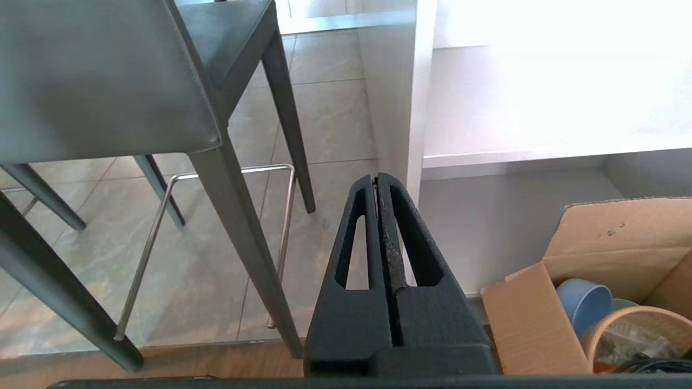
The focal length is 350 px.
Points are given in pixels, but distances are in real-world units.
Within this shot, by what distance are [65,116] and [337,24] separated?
1949 mm

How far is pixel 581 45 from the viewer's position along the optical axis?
599 mm

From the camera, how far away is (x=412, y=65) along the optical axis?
33.9 centimetres

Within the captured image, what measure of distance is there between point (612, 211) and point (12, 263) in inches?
34.12

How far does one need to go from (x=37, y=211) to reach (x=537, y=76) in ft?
4.754

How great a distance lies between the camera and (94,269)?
0.926 metres

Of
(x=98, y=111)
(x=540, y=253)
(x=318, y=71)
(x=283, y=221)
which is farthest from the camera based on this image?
(x=318, y=71)

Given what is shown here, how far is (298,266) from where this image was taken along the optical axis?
0.890 metres

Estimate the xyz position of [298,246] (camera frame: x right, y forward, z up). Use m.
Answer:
(-0.136, 0.933, -0.138)

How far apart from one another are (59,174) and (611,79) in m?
1.628

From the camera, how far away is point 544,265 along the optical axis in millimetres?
577

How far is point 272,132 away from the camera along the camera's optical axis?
134.3 centimetres

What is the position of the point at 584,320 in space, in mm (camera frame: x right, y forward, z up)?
(396, 575, -211)

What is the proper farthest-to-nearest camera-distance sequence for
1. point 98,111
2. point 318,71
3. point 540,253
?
point 318,71 → point 540,253 → point 98,111

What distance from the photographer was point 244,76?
0.452m

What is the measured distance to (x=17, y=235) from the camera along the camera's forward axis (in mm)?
471

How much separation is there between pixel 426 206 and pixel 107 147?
25.04 inches

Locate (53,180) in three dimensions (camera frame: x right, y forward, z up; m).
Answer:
(-1.064, 1.228, 0.053)

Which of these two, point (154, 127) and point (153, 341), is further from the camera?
point (153, 341)

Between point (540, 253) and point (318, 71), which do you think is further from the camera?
point (318, 71)

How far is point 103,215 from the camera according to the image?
3.528ft

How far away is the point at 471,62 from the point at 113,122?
1.727 feet

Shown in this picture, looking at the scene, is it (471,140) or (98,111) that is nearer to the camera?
(98,111)
